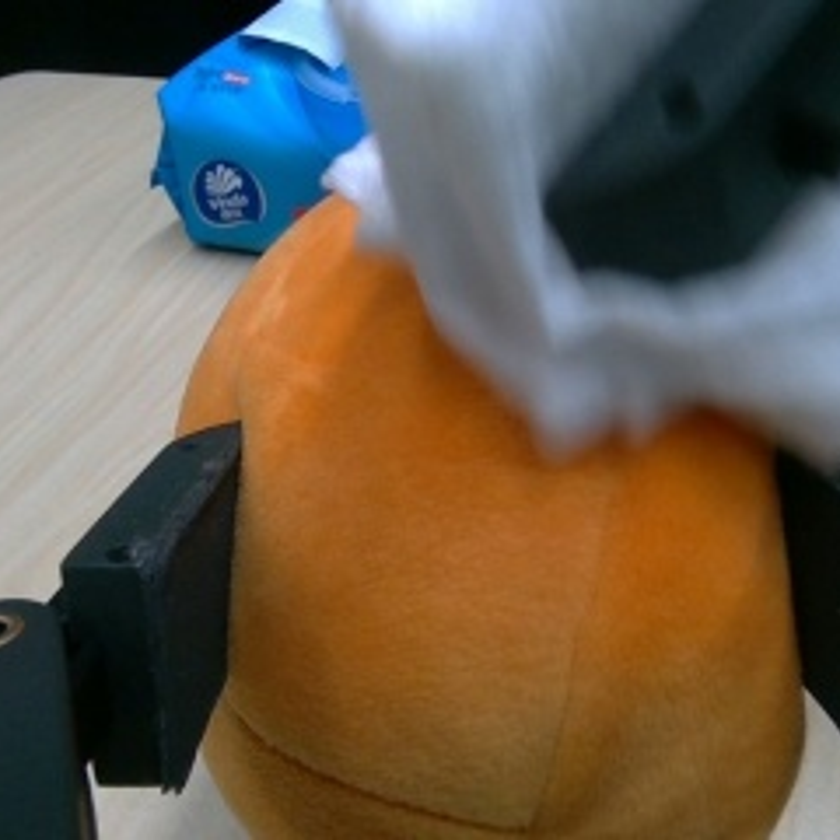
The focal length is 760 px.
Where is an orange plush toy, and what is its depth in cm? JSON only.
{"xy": [460, 593], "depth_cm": 7.0}
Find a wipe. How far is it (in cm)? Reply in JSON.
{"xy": [740, 330], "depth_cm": 6.3}
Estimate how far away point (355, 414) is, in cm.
7.6
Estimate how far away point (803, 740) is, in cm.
8.2
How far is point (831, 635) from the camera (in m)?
0.077
